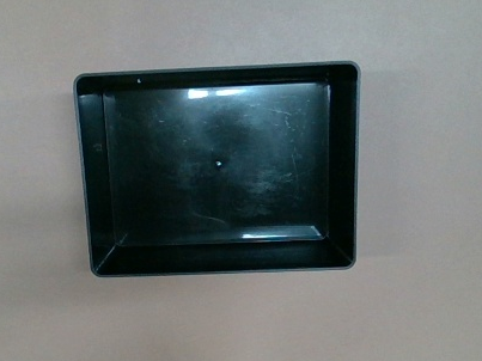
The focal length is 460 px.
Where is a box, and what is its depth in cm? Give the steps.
Pixel: (220, 257)
Edge pixels: (83, 175), (357, 164)
Apparent span = √((357 - 83)² + (175 - 164)²) = 274 px
Real span ≈ 32.6 cm
Depth = focal length × real span / apparent span = 460 × 32.6 / 274 = 54.7 cm
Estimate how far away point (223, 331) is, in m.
0.690
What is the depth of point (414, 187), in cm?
63.2
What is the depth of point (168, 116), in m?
0.623
